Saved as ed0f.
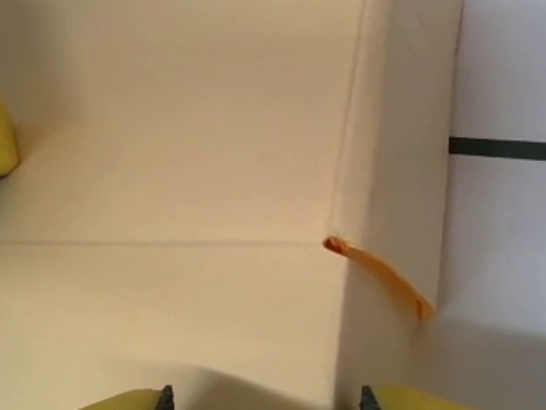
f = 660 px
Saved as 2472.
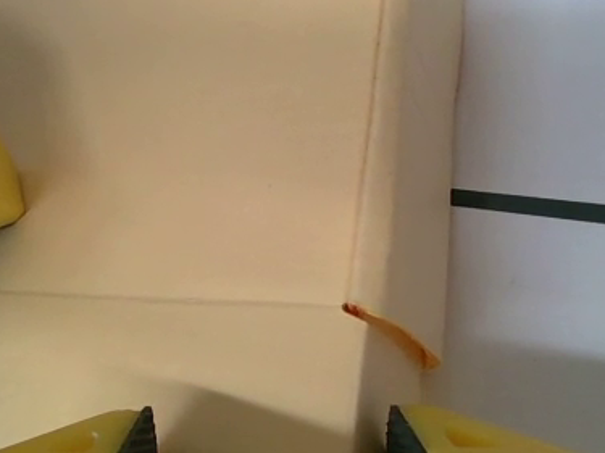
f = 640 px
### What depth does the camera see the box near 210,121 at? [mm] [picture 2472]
122

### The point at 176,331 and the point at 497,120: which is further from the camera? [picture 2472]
point at 497,120

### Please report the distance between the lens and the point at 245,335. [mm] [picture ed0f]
95

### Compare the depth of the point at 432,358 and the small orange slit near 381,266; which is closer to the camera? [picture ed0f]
small orange slit near 381,266

